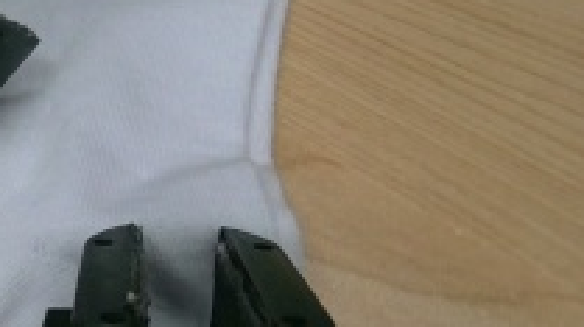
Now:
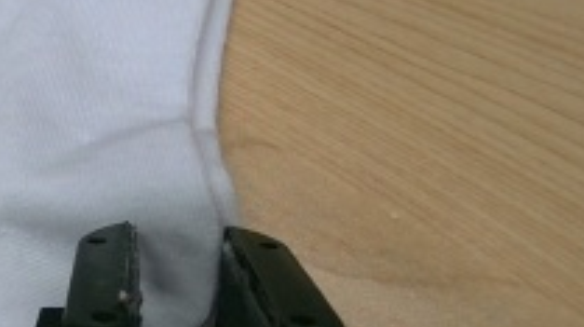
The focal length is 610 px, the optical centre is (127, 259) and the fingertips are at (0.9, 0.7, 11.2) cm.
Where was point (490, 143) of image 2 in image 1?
[548, 160]
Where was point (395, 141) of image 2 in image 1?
[455, 157]
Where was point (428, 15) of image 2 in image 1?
[478, 31]
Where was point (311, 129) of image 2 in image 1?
[371, 146]
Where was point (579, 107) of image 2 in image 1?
out of view
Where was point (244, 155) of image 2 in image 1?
[306, 171]
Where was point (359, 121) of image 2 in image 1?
[418, 138]
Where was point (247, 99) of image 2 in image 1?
[305, 115]
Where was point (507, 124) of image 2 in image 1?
[563, 141]
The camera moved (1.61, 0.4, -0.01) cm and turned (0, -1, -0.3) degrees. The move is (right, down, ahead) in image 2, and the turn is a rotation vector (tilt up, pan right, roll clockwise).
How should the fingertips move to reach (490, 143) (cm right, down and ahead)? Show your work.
Same point in image 1: (548, 160)
Lens distortion: small
Without the rotation = (548, 160) rotated by (0, 1, 0.3) degrees = (564, 161)
Disparity in x = 564 - 490 = 74 px
Pixels from centre = 564 - 127 = 437 px
Depth = (focal length * move right - pixels from centre * move ahead) / disparity = (610 * 1.61 - 437 * (-0.01)) / 74 = (982.1 - (-4.37)) / 74 = 986.47 / 74 = 13.3 cm
Right of the camera = (x - centre x) * depth / focal length = (490 - 127) * 13.3 / 610 = 7.9 cm
Down from the camera = (y - centre y) * depth / focal length = (143 - 259) * 13.3 / 610 = -2.5 cm
From the fingertips = (right, down, depth) - fingertips = (7.9, -2.5, 13.3) - (0.9, 0.7, 11.2) = (7.0, -3.2, 2.1) cm
If I closed now, would that point be between the fingertips? no
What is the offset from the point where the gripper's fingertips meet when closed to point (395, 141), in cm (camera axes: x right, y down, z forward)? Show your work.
Same point in image 1: (455, 157)
Lens distortion: small
Without the rotation = (455, 157) rotated by (0, 1, 0.3) degrees = (469, 158)
Disparity in x = 469 - 395 = 74 px
Pixels from centre = 469 - 127 = 342 px
Depth = (focal length * move right - pixels from centre * move ahead) / disparity = (610 * 1.61 - 342 * (-0.01)) / 74 = (982.1 - (-3.42)) / 74 = 985.52 / 74 = 13.3 cm
Right of the camera = (x - centre x) * depth / focal length = (395 - 127) * 13.3 / 610 = 5.8 cm
Down from the camera = (y - centre y) * depth / focal length = (141 - 259) * 13.3 / 610 = -2.6 cm
From the fingertips = (right, down, depth) - fingertips = (5.8, -2.6, 13.3) - (0.9, 0.7, 11.2) = (4.9, -3.3, 2.1) cm
If I closed now, would that point be between the fingertips? no
